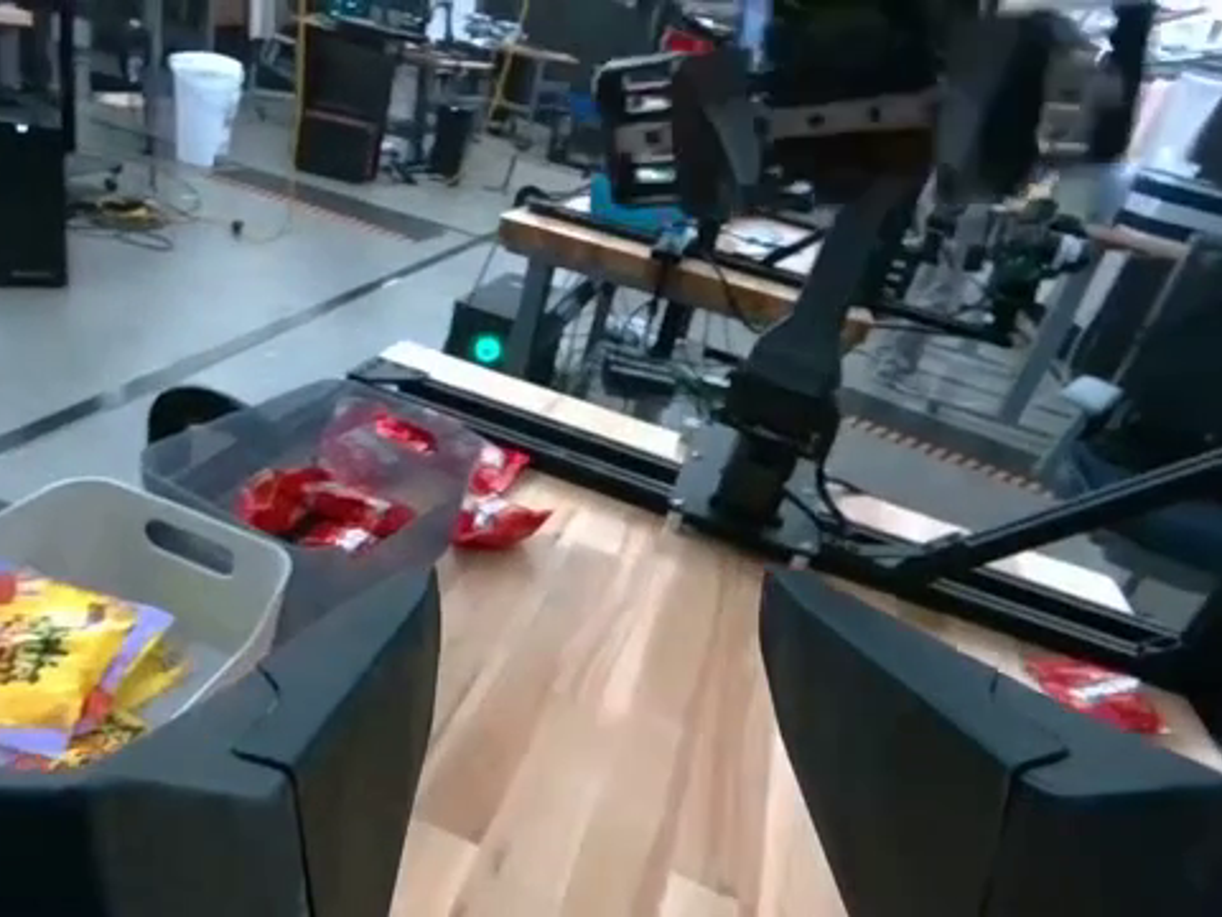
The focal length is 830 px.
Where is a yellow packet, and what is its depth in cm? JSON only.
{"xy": [159, 671], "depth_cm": 41.3}
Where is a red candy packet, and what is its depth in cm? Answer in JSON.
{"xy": [1093, 689], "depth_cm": 59.8}
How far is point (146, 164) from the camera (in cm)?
460.2
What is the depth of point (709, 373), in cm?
287.4
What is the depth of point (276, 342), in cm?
309.5
